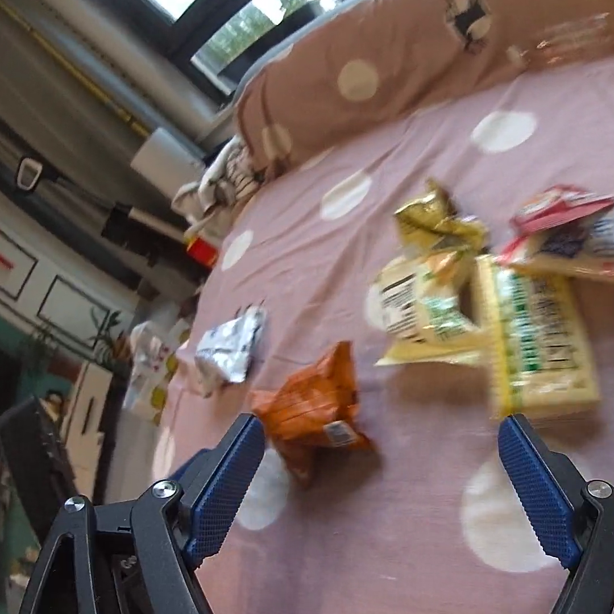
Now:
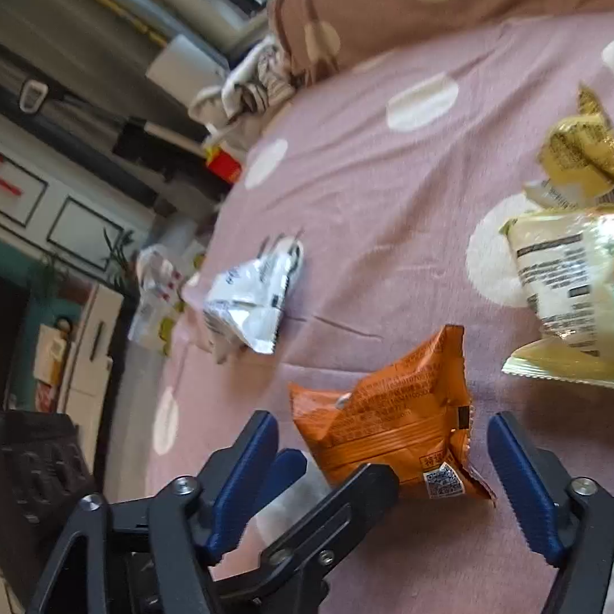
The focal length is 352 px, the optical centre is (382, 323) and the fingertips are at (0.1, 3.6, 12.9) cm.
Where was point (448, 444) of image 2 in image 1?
[344, 412]
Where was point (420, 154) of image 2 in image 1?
[341, 236]
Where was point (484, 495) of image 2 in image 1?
[371, 446]
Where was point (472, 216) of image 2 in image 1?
[370, 276]
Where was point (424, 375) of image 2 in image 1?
[324, 369]
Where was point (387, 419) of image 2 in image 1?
[303, 395]
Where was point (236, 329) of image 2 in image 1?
[218, 368]
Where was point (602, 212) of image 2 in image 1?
[431, 256]
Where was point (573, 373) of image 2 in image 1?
[413, 357]
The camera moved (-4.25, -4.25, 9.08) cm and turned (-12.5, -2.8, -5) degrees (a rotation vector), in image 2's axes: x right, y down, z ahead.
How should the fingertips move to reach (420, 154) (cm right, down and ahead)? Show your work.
In image 1: (341, 236)
Lens distortion: too large to triangulate
Depth by eye ≈ 23.3 cm
Right of the camera ≈ 2.7 cm
Down from the camera ≈ -12.2 cm
Offset = (right, down, depth) − fingertips = (2.7, -12.2, 23.3) − (0.1, 3.6, 12.9) = (2.6, -15.8, 10.4) cm
If I closed now, would that point be between the fingertips? no
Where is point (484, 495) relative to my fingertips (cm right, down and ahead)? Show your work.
In image 1: (371, 446)
Lens distortion: too large to triangulate
Depth by eye ≈ 12.7 cm
Right of the camera ≈ 4.1 cm
Down from the camera ≈ 7.0 cm
Offset = (right, down, depth) − fingertips = (4.1, 7.0, 12.7) − (0.1, 3.6, 12.9) = (4.0, 3.4, -0.2) cm
If I closed now, would that point be between the fingertips? no
